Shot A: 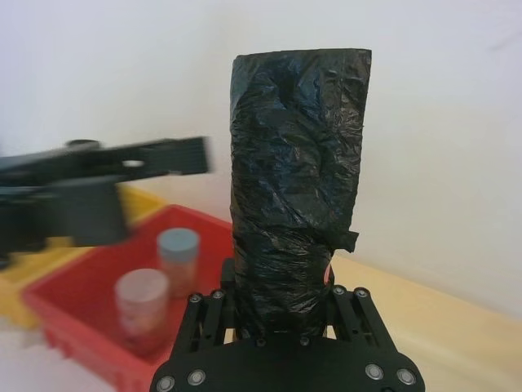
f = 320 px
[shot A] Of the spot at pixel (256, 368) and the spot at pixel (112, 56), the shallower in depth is the spot at pixel (256, 368).
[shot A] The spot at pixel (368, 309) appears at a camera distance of 13.8 cm.
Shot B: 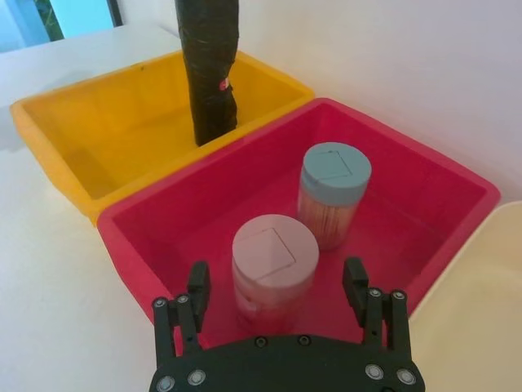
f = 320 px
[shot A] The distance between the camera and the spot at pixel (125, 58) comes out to 53.1 cm.
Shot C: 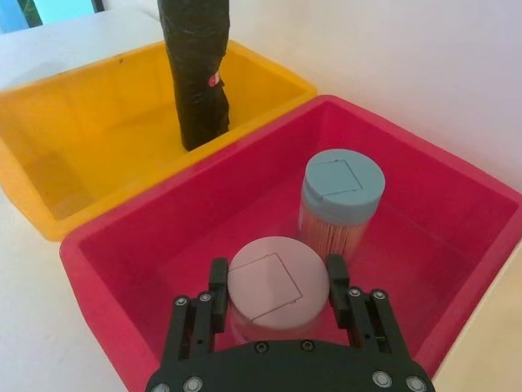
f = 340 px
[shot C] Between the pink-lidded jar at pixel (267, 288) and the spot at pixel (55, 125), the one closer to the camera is the pink-lidded jar at pixel (267, 288).
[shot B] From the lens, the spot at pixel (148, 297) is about 17.7 cm away.
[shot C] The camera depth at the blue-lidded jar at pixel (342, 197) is 20.2 cm.
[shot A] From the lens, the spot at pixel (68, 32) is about 56.8 cm away.
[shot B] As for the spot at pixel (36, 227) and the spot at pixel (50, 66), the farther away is the spot at pixel (50, 66).
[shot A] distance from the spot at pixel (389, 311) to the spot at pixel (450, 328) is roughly 7.2 cm
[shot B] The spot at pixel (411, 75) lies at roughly 31.3 cm from the camera.
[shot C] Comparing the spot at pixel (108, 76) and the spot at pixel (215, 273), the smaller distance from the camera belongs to the spot at pixel (215, 273).
